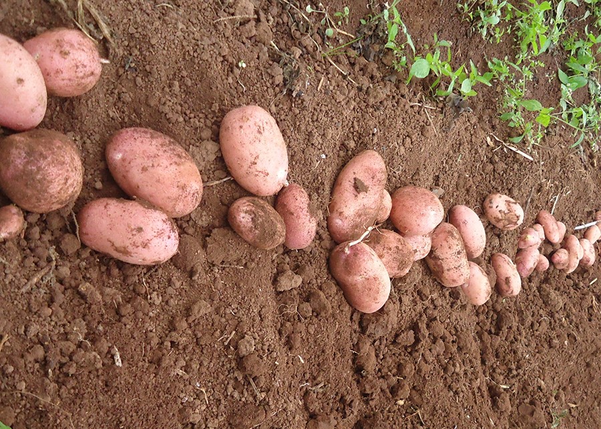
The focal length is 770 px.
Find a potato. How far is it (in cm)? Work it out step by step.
Position in the image: (128, 231)
Edge pixels: (77, 216), (177, 244)
Apparent size = sqrt((177 - 77)^2 + (244 - 216)^2) = 104 px
Actual size: about 10.3 cm
Distance = focal length * actual size / apparent size = 770 * 10.3 / 104 = 76.3 cm
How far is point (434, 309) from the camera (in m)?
1.03
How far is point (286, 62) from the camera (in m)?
0.91
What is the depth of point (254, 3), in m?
0.92
